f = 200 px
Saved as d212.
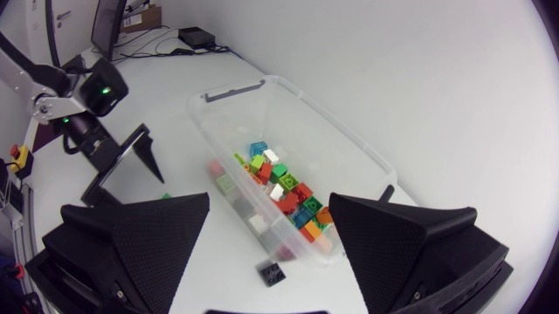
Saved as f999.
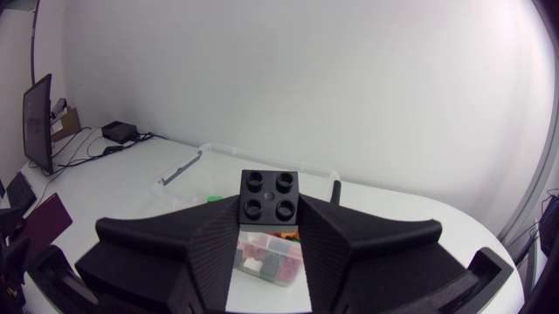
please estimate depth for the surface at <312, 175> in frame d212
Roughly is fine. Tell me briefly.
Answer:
It's about 37 centimeters away.
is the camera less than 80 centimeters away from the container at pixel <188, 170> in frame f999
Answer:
Yes.
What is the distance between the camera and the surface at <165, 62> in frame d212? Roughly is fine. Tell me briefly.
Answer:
69 centimeters, roughly.
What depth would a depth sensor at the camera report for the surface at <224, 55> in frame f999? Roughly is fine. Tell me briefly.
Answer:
That's 57 centimeters.
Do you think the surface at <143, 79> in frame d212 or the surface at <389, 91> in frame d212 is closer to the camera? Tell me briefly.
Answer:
The surface at <389, 91> in frame d212, I think.
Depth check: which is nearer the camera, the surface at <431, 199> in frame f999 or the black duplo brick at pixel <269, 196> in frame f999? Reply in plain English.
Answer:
Closer: the black duplo brick at pixel <269, 196> in frame f999
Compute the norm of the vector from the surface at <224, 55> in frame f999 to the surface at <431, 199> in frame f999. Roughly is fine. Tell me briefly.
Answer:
roughly 85 centimeters
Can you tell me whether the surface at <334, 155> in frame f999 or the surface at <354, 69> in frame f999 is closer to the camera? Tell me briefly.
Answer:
Pretty sure it's the surface at <354, 69> in frame f999.
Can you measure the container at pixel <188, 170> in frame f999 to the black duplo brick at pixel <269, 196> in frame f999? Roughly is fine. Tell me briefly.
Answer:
31 centimeters
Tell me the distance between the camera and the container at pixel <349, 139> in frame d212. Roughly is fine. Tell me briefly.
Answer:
Somewhere near 29 centimeters.
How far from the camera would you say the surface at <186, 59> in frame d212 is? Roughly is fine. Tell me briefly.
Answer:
Somewhere near 72 centimeters.
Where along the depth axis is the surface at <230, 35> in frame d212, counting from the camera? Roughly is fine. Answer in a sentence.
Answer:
The camera is 82 centimeters from the surface at <230, 35> in frame d212.
